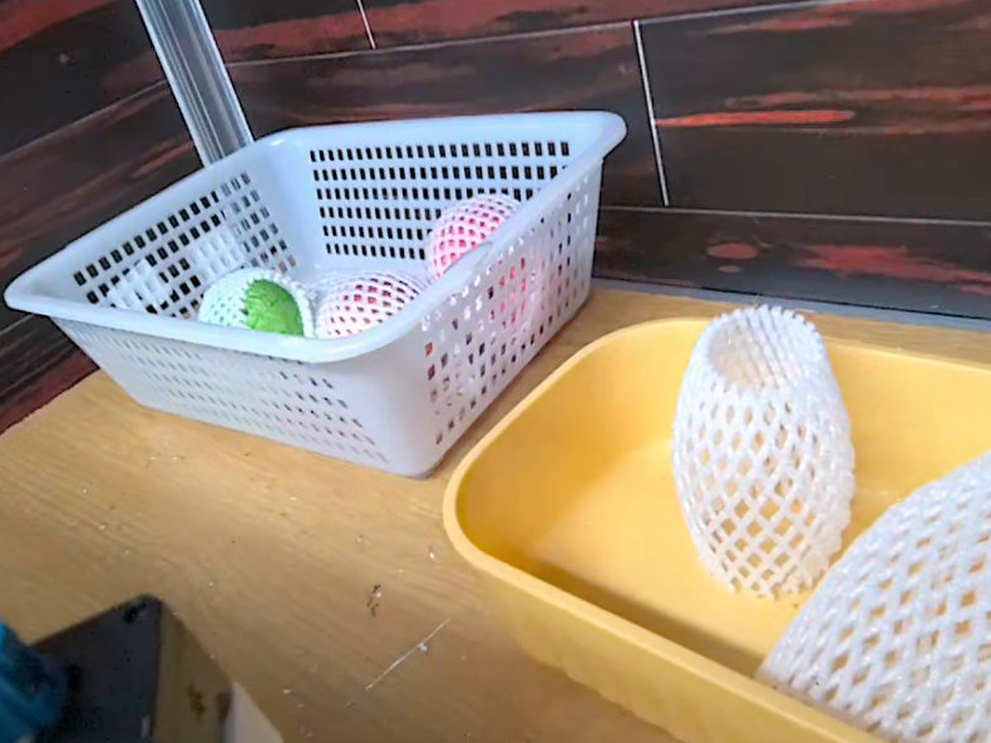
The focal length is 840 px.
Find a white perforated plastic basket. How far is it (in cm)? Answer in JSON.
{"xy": [329, 202], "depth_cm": 68.6}
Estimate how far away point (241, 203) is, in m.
0.68
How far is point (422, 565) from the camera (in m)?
0.41
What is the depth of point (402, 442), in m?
0.43
